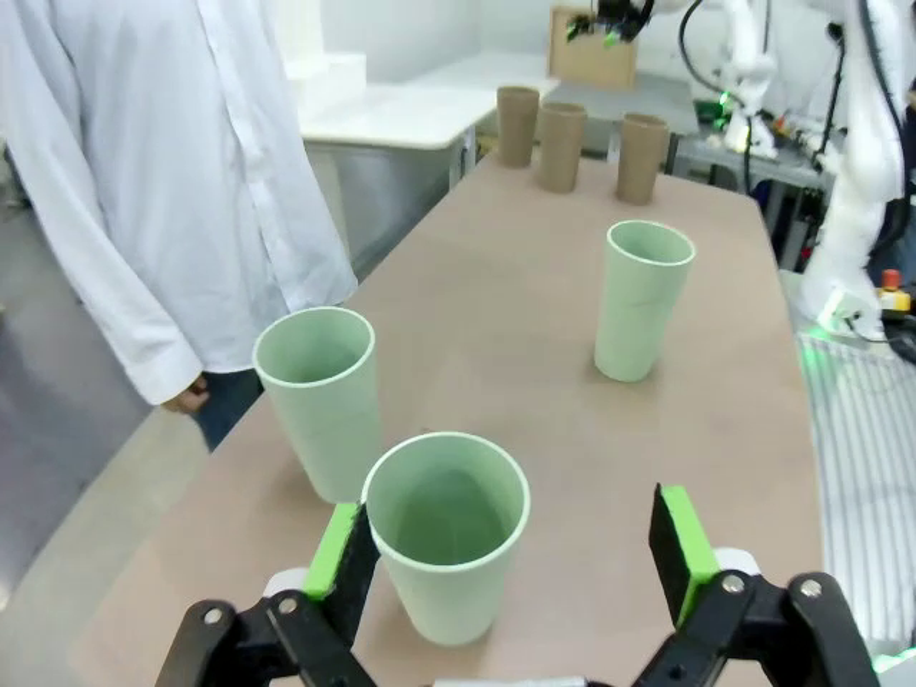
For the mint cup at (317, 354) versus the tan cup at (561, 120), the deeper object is the tan cup.
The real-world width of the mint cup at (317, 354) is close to 7.4 centimeters.
